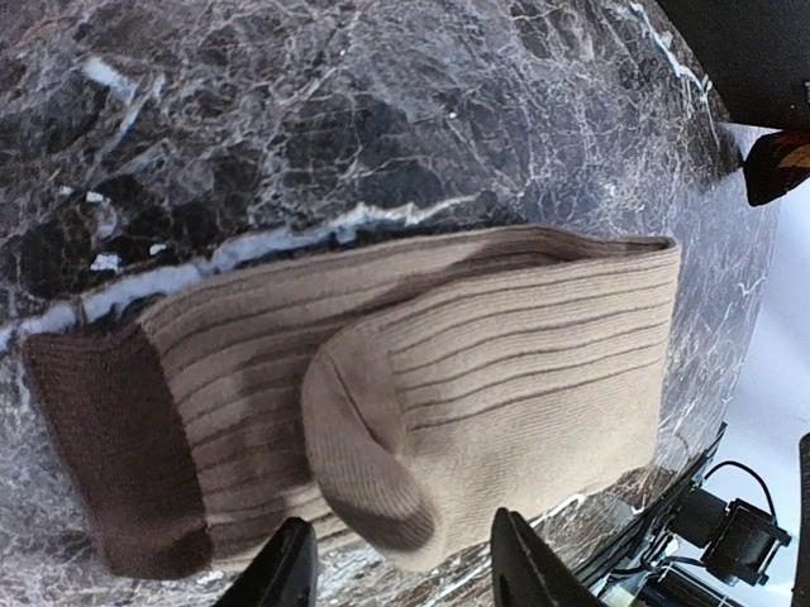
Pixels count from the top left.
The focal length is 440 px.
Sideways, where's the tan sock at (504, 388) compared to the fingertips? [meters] 0.025 meters right
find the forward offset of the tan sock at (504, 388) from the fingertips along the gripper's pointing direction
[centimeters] 2.6 centimeters
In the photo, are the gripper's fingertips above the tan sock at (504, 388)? no
